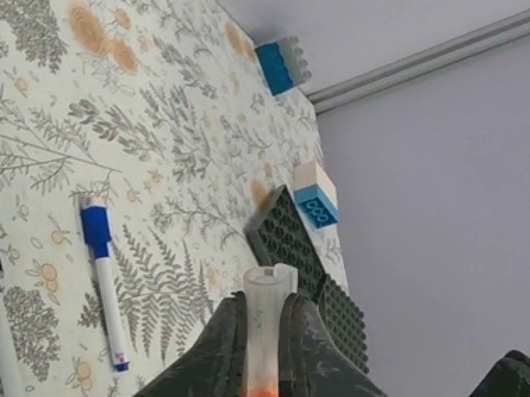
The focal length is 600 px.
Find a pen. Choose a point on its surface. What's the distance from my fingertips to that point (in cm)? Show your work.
Where the fingertips would meet: pixel (270, 314), depth ≈ 14.9 cm
Pen: pixel (92, 214), depth ≈ 37.7 cm
Forward = object depth − fingertip depth = 37.7 − 14.9 = 22.8 cm
Right of the fingertips ≈ -11.5 cm
Down from the fingertips ≈ -3.4 cm
Straight-line distance = √(forward² + right² + down²) = √(22.8² + (-11.5)² + (-3.4)²) = 25.8 cm
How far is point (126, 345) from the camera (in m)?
0.37
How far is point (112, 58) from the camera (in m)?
0.46
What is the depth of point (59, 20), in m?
0.41
